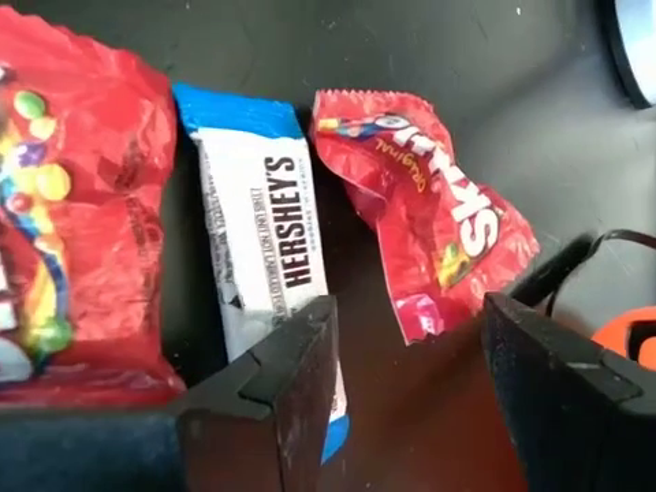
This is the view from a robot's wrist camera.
With the point at (573, 463) as zero, what's the depth of the point at (315, 153)?
a. 6 centimeters
b. 4 centimeters
a
With the point at (481, 279) as zero, what's the depth of the point at (558, 115)?
a. 7 centimeters
b. 13 centimeters
b
With the point at (342, 174) as zero, what's the depth of the point at (499, 71)?
a. 17 centimeters
b. 8 centimeters
b
How long would a straight line from the point at (342, 174) to the point at (481, 279) be?
a. 19 centimeters
b. 7 centimeters
c. 5 centimeters
d. 12 centimeters
c
camera to the point at (380, 59) distance pls
a. 15 centimeters
b. 22 centimeters
c. 47 centimeters
d. 32 centimeters
a
Based on this photo, what's the distance between the point at (380, 59) and the point at (315, 153)?
a. 5 centimeters
b. 10 centimeters
a
